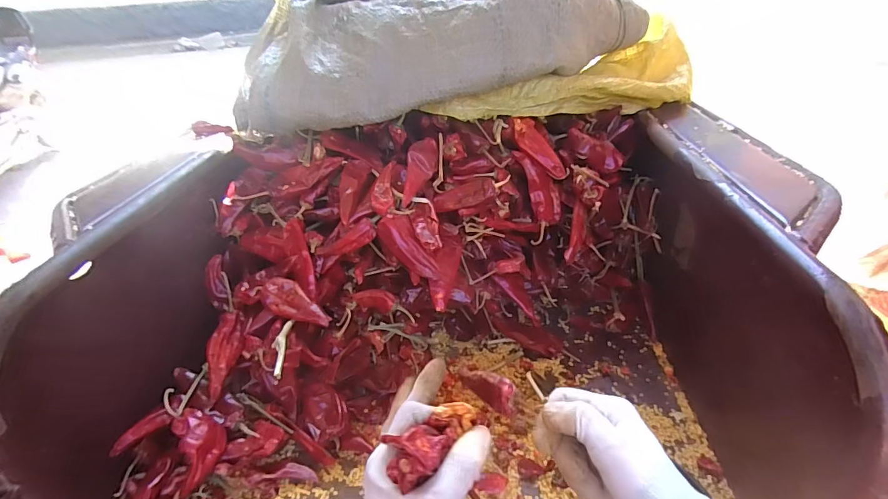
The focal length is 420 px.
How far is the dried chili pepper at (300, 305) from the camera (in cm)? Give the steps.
Opposite edges: (260, 298), (331, 318)
Actual size ≈ 7.7 cm
Apparent size = sqrt((331 - 260)^2 + (318 - 298)^2) = 74 px
Distance from the camera = focal length * actual size / apparent size = 420 * 7.7 / 74 = 43.7 cm
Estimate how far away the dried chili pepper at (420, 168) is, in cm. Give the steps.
Opposite edges: (414, 142), (407, 206)
Actual size ≈ 6.9 cm
Apparent size = sqrt((414 - 407)^2 + (206 - 142)^2) = 64 px
Distance from the camera = focal length * actual size / apparent size = 420 * 6.9 / 64 = 45.3 cm
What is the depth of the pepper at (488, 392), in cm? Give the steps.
Opposite edges: (459, 368), (514, 412)
Actual size ≈ 6.0 cm
Apparent size = sqrt((514 - 459)^2 + (412 - 368)^2) = 70 px
Distance from the camera = focal length * actual size / apparent size = 420 * 6.0 / 70 = 36.0 cm
